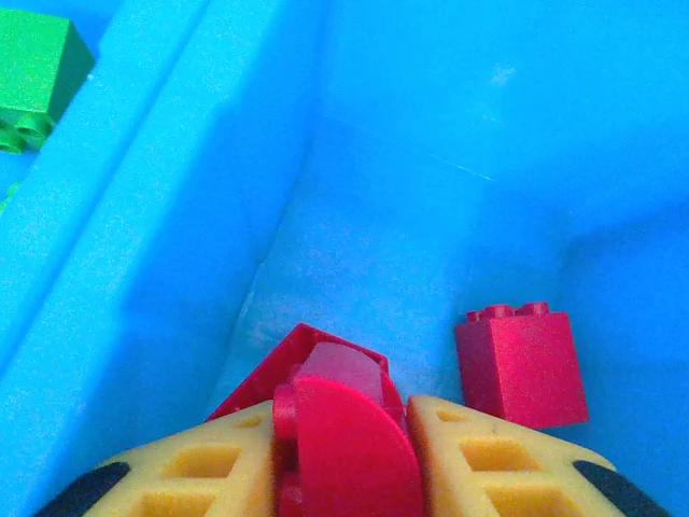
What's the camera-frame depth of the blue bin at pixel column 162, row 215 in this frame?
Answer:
About 62 mm
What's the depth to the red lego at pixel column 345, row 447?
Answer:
About 65 mm
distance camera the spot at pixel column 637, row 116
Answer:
About 141 mm
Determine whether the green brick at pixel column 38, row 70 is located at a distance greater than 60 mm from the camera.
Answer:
Yes
